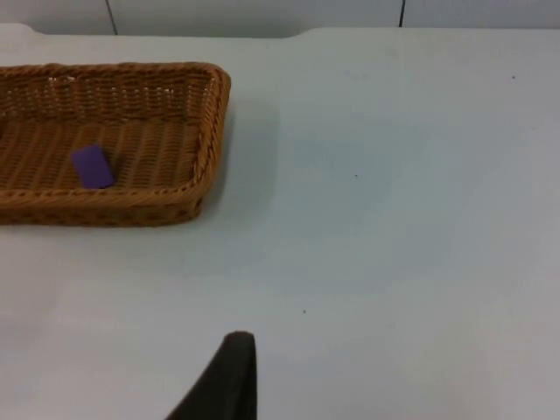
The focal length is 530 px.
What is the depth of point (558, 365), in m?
0.393
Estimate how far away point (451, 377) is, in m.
0.390
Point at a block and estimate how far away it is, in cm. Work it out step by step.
Location: (92, 167)
Edge pixels: (78, 174), (107, 161)
Size in the image = sqrt((107 - 78)**2 + (174 - 161)**2) = 32 px
Physical size ~ 3.0 cm
Distance = focal length * physical size / size in the image = 530 * 3.0 / 32 = 49.7 cm
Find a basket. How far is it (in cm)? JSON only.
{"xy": [213, 131], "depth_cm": 50.1}
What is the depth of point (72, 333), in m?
0.426
